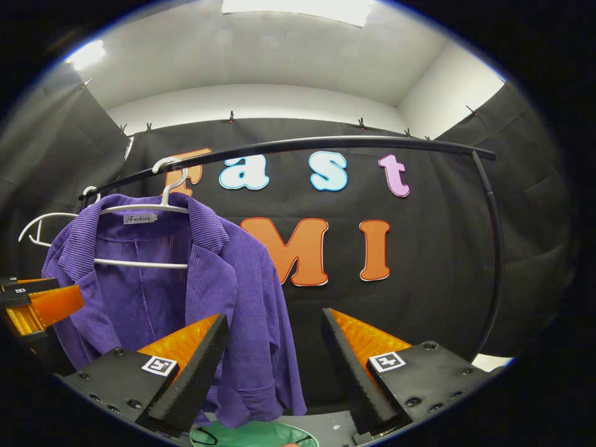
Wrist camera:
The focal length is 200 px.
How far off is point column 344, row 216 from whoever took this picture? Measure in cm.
91.2 cm.
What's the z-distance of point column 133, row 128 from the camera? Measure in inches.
48.9 in.
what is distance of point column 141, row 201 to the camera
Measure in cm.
25.3 cm.
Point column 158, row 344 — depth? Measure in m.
0.073 m.
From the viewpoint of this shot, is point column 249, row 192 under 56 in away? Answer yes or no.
Yes.
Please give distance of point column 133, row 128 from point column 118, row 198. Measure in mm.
1948 mm.
